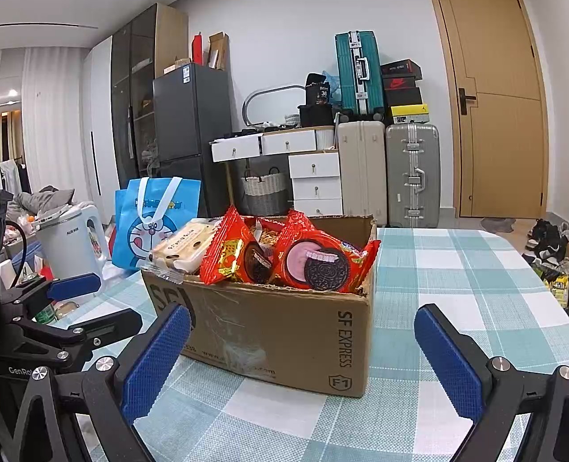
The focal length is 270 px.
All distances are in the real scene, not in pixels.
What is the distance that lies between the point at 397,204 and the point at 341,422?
1.929 m

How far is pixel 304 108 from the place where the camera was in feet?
6.461

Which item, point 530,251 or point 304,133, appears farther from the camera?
point 304,133

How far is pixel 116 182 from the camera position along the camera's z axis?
2894 millimetres

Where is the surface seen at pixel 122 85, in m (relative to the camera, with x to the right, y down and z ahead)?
(-1.940, -1.694, 2.463)

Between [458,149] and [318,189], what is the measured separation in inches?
52.28

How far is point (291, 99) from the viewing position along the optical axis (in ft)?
7.646

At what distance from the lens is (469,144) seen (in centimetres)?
190.2

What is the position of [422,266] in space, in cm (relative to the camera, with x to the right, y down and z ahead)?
(23.1, 6.0, 41.5)

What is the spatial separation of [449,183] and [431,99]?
0.765 metres

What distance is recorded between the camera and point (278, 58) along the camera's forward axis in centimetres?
221.2

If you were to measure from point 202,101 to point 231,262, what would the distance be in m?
2.482

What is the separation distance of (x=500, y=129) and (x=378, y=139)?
50.62 inches

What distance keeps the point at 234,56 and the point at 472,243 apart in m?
2.756

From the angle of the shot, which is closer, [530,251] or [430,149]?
[530,251]

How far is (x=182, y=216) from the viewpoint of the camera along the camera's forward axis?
0.737m

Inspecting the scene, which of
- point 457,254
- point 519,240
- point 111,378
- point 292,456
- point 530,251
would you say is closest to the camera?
point 111,378

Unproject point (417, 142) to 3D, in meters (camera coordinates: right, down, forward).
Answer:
(0.930, -0.628, 1.697)

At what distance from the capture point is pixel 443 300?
313 mm

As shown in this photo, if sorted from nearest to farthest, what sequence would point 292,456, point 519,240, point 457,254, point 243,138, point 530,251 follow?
point 292,456
point 457,254
point 530,251
point 519,240
point 243,138

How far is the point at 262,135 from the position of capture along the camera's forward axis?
207.9cm

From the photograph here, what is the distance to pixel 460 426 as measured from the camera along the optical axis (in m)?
0.141

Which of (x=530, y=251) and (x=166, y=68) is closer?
(x=530, y=251)
